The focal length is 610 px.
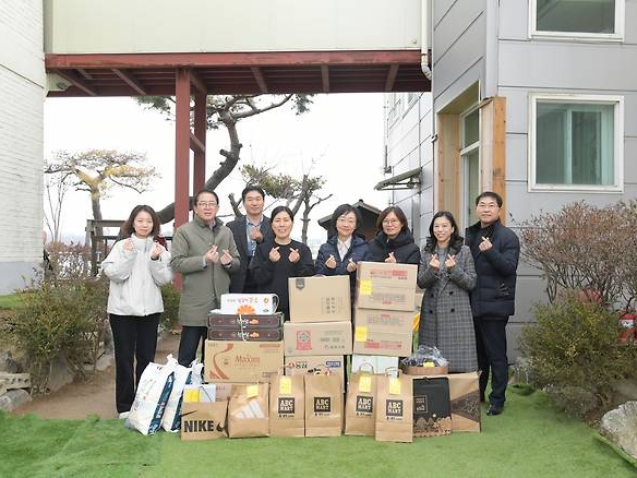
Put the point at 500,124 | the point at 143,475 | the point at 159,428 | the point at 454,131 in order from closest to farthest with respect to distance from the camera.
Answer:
1. the point at 143,475
2. the point at 159,428
3. the point at 500,124
4. the point at 454,131

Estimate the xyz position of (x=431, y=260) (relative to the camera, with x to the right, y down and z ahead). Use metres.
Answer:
(0.86, 0.16, 4.60)

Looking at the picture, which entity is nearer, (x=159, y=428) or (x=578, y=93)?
(x=159, y=428)

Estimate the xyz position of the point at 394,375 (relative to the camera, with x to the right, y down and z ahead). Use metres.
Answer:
(0.55, 0.99, 4.36)

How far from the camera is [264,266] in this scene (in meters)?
4.83

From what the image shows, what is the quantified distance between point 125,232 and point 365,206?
8.70 m

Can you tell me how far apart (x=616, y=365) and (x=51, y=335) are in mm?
4706

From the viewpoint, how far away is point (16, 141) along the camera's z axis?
8.98 metres

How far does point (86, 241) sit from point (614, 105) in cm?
912

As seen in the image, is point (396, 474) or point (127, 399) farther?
point (127, 399)

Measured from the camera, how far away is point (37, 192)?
9.56 metres

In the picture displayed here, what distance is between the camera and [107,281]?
255 inches

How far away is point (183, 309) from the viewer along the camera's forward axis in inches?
187

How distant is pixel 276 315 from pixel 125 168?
2576 cm

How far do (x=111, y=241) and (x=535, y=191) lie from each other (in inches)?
329

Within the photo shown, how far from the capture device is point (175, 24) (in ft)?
30.3

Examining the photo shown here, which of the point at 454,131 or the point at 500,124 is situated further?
the point at 454,131

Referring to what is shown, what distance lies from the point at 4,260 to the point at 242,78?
4734 mm

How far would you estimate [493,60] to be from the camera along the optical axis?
6190mm

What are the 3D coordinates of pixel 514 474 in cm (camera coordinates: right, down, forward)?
(118, 141, 363)

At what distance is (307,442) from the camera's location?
164 inches

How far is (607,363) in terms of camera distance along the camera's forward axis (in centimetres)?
429

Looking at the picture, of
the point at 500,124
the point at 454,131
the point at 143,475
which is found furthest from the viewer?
the point at 454,131
